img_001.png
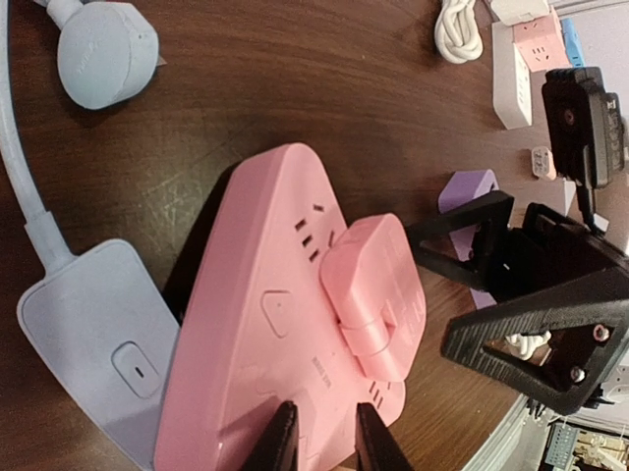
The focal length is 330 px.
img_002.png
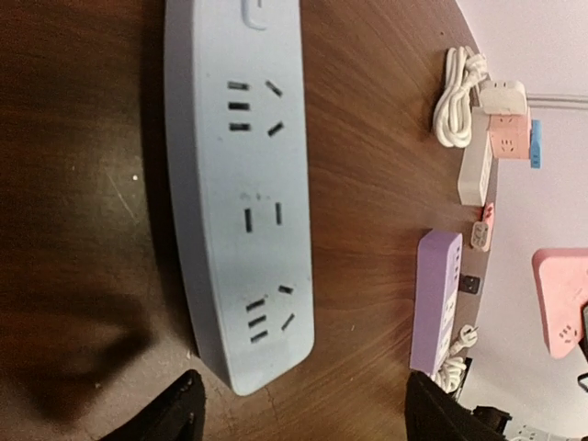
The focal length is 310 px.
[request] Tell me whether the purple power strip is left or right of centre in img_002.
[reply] right
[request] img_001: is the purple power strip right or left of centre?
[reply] right
